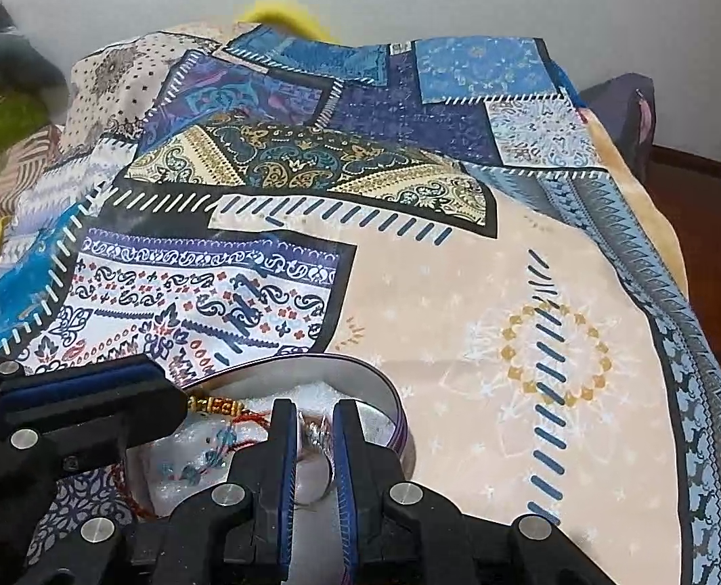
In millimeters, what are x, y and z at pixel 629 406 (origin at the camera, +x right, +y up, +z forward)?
(120, -47, 152)

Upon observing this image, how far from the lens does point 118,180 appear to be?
0.242 metres

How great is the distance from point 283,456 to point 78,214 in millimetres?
234

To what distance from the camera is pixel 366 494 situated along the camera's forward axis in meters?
0.078

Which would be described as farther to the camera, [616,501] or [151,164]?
[151,164]

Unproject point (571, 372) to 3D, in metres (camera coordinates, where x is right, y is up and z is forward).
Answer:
(0.094, -0.034, 0.166)

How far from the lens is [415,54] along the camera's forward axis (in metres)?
0.588

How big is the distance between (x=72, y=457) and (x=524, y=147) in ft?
1.609

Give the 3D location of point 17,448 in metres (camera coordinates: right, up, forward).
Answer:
(-0.074, -0.034, 0.064)

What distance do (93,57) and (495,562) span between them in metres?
0.730

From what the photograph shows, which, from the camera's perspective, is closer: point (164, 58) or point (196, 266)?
point (196, 266)

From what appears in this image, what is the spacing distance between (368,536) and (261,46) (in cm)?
72.0

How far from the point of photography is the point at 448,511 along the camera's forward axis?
73 mm

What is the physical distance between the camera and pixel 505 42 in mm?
527

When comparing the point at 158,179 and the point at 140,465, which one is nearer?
the point at 140,465

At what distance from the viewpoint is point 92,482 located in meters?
0.134

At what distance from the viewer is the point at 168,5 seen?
1048mm

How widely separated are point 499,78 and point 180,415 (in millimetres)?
571

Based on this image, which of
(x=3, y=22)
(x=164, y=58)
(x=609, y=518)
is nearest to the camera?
(x=609, y=518)

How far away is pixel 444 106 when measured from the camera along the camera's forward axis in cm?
50.3

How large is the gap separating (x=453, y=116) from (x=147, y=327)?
0.447 m

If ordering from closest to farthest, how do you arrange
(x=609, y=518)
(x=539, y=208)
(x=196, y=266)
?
1. (x=609, y=518)
2. (x=196, y=266)
3. (x=539, y=208)

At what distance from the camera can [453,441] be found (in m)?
0.153
